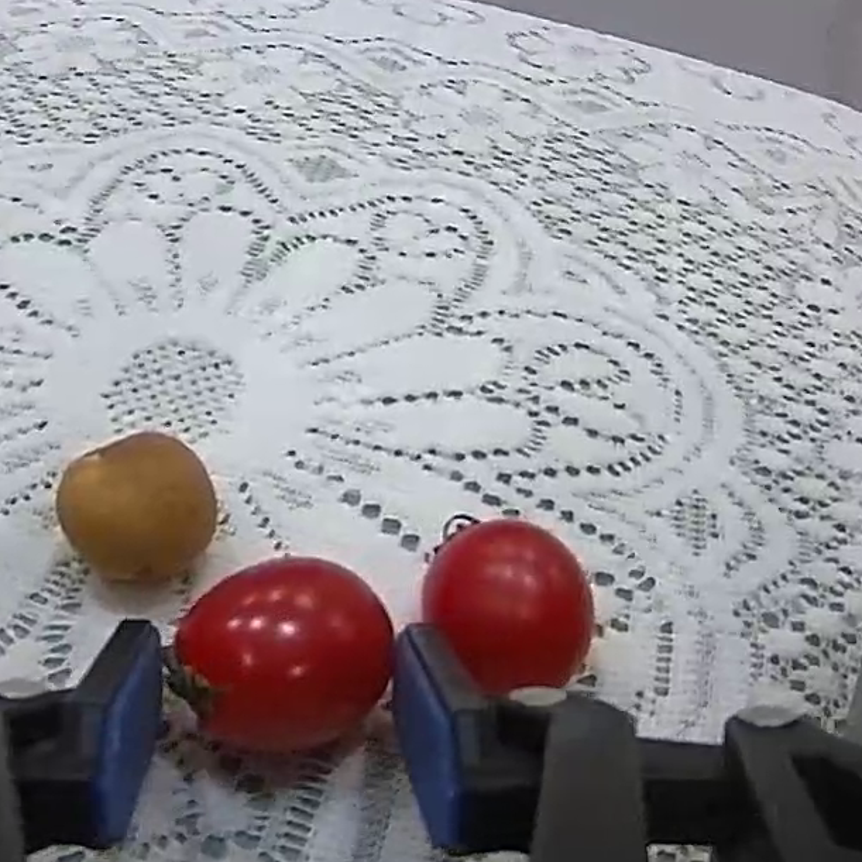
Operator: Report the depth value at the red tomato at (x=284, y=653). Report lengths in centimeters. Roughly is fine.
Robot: ~14 cm.
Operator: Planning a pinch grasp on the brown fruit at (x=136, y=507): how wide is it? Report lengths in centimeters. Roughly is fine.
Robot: ~3 cm.
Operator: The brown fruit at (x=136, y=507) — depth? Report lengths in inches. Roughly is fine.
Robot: ~7 in.
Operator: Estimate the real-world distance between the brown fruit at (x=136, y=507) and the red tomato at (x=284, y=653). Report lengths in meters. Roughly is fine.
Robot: ~0.05 m.
